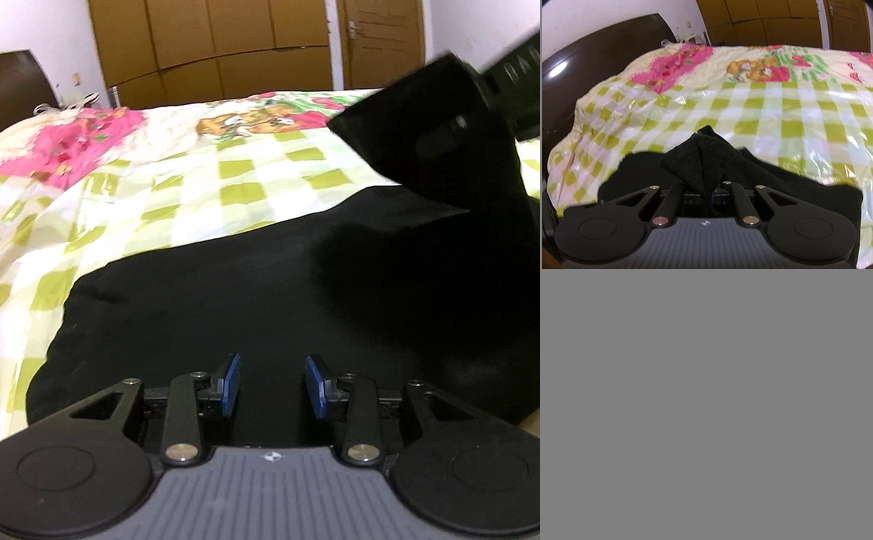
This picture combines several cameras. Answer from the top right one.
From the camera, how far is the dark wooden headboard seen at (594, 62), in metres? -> 0.73m
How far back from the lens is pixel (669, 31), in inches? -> 49in
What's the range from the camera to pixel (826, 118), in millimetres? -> 291mm
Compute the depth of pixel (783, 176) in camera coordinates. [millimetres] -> 196mm
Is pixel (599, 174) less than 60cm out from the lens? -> yes
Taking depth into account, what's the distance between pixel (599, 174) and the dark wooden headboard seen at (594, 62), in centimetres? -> 79cm
